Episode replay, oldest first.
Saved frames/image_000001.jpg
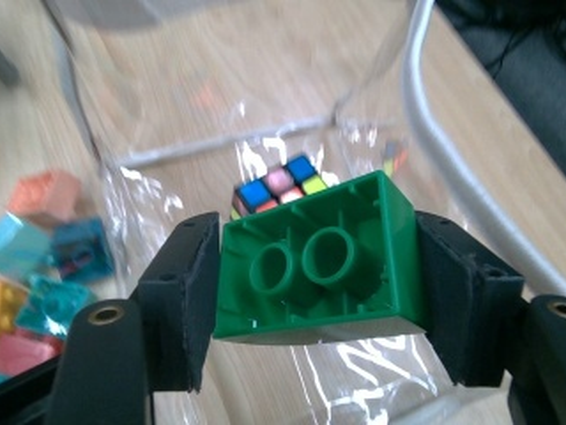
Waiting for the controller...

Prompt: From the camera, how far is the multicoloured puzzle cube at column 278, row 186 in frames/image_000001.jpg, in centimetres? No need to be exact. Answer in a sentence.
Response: The multicoloured puzzle cube at column 278, row 186 in frames/image_000001.jpg appears at a camera distance of 24 cm.

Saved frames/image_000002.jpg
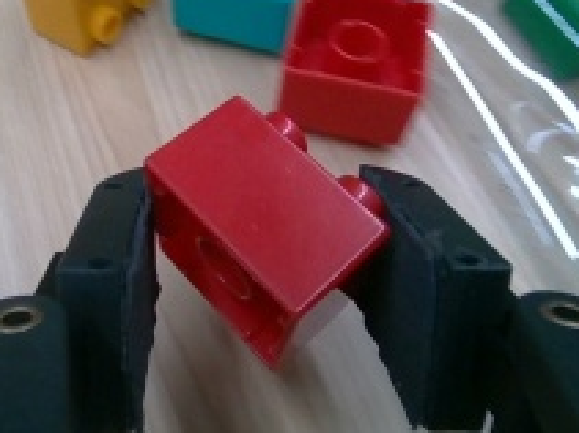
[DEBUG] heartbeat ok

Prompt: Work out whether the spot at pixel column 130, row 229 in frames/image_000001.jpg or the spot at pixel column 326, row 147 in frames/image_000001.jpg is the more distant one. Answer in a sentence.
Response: Between the spot at pixel column 130, row 229 in frames/image_000001.jpg and the spot at pixel column 326, row 147 in frames/image_000001.jpg, the greater distance from the camera belongs to the spot at pixel column 326, row 147 in frames/image_000001.jpg.

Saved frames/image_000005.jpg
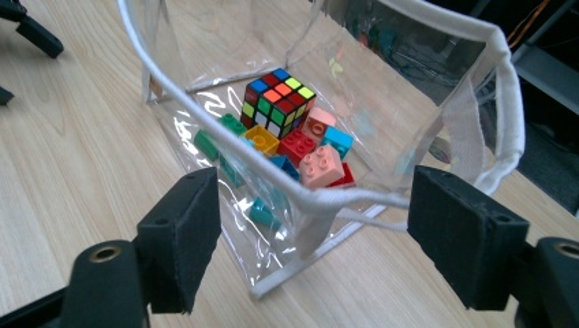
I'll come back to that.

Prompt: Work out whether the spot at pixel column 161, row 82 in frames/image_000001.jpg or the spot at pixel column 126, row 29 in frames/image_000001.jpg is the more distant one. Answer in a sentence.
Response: Between the spot at pixel column 161, row 82 in frames/image_000001.jpg and the spot at pixel column 126, row 29 in frames/image_000001.jpg, the more distant from the lens is the spot at pixel column 161, row 82 in frames/image_000001.jpg.

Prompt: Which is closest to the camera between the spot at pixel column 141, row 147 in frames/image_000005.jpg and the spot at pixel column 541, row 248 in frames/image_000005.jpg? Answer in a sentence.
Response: The nearer to the camera, of the spot at pixel column 141, row 147 in frames/image_000005.jpg and the spot at pixel column 541, row 248 in frames/image_000005.jpg, is the spot at pixel column 541, row 248 in frames/image_000005.jpg.

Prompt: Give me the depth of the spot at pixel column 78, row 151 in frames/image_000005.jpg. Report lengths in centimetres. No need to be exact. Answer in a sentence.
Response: The spot at pixel column 78, row 151 in frames/image_000005.jpg is at a depth of 28 cm.

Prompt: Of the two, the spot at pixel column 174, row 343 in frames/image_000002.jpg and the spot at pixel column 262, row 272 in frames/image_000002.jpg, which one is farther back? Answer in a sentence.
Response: Given the spot at pixel column 174, row 343 in frames/image_000002.jpg and the spot at pixel column 262, row 272 in frames/image_000002.jpg, the farther one from the lens is the spot at pixel column 174, row 343 in frames/image_000002.jpg.

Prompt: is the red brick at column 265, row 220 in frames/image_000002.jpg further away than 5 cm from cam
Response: yes

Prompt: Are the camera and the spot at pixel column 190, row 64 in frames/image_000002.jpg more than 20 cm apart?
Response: no

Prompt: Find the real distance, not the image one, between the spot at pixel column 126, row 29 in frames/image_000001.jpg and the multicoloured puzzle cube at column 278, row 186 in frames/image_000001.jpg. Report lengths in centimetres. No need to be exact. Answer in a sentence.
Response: The estimated distance from the multicoloured puzzle cube at column 278, row 186 in frames/image_000001.jpg to the spot at pixel column 126, row 29 in frames/image_000001.jpg is 13 cm.

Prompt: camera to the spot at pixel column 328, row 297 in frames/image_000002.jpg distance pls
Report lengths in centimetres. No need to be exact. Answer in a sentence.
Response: From where the picture was taken, the spot at pixel column 328, row 297 in frames/image_000002.jpg is about 8 cm away.

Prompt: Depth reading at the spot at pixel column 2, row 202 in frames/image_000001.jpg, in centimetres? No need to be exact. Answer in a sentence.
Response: The spot at pixel column 2, row 202 in frames/image_000001.jpg appears at a camera distance of 27 cm.

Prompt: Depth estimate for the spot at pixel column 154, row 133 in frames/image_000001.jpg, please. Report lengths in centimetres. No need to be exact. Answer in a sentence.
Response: The camera sees the spot at pixel column 154, row 133 in frames/image_000001.jpg at a depth of 31 cm.

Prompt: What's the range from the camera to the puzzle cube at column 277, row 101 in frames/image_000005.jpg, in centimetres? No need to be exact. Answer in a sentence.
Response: The distance from the camera to the puzzle cube at column 277, row 101 in frames/image_000005.jpg comes out to 30 cm.

